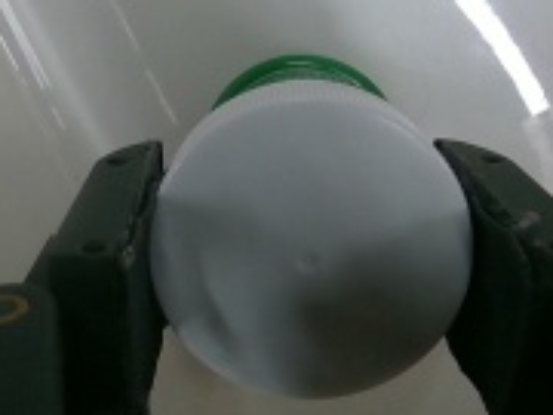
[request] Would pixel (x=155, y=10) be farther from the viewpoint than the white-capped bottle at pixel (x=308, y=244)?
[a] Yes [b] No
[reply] [a]
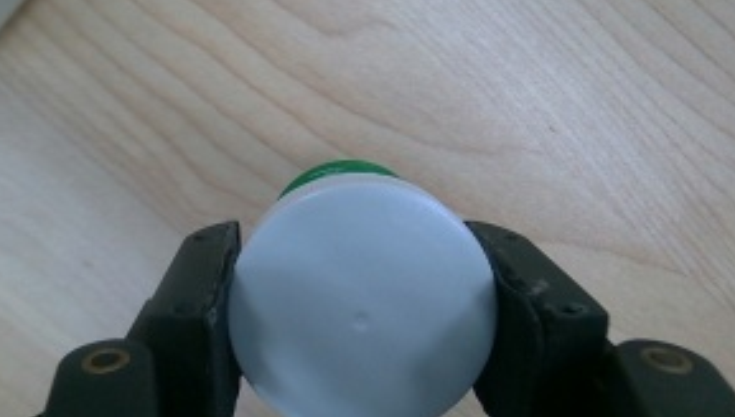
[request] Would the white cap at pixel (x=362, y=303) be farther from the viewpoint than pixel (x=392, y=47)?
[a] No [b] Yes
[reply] [a]
